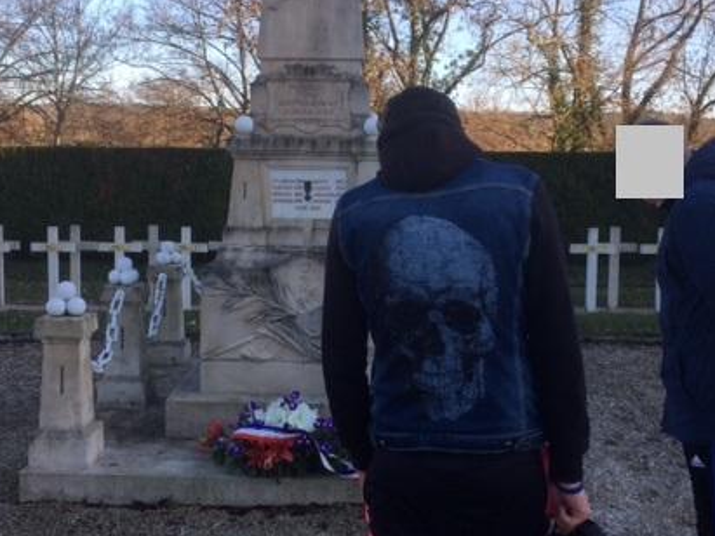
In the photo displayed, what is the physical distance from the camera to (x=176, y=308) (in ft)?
25.2

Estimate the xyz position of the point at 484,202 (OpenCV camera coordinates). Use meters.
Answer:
(0.29, -0.15, 2.21)

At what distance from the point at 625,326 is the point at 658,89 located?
44.5 feet

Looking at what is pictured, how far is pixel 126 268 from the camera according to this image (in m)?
6.31

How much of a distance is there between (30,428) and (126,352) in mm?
818

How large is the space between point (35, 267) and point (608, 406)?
43.7 ft

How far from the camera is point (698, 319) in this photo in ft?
10.3

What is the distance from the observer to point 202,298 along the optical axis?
5996 millimetres

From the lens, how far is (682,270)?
3.17 metres

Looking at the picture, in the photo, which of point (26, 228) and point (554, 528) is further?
point (26, 228)

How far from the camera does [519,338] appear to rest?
227cm

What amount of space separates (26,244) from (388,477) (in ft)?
58.1

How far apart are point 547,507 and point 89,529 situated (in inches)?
115

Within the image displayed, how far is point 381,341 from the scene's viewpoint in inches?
90.7

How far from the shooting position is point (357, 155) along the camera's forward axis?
6139 millimetres

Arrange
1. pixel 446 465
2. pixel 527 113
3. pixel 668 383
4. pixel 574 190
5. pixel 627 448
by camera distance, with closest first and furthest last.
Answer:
pixel 446 465 < pixel 668 383 < pixel 627 448 < pixel 574 190 < pixel 527 113

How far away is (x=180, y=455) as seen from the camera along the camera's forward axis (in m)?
5.32

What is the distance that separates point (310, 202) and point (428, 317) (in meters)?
4.00

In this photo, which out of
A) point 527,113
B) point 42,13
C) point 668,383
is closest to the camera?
point 668,383

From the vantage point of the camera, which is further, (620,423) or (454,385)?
(620,423)

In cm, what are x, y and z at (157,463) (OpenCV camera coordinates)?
(-107, 105, 511)

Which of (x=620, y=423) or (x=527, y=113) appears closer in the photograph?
(x=620, y=423)

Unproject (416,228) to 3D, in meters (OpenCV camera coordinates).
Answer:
(0.14, -0.09, 2.22)
